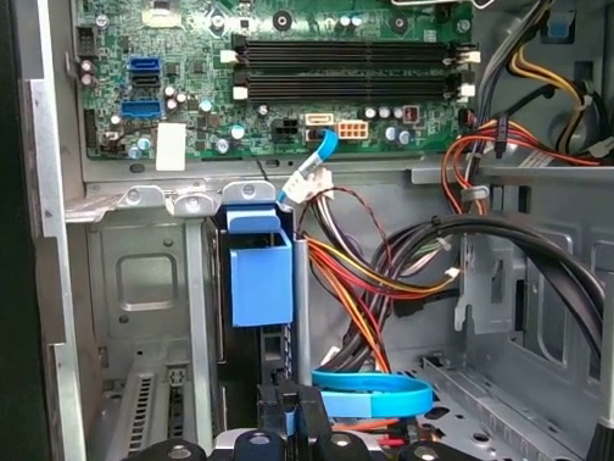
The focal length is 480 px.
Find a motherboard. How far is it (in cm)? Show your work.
Position in the image: (252, 34)
Endpoints: (74, 40), (468, 40)
Size in the image = 468 - 74 = 394 px
True size ~ 24.2 cm
Depth = focal length * true size / size in the image = 480 * 24.2 / 394 = 29.5 cm
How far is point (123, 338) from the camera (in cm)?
30.9
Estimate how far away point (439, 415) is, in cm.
27.5
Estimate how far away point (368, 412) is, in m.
0.164
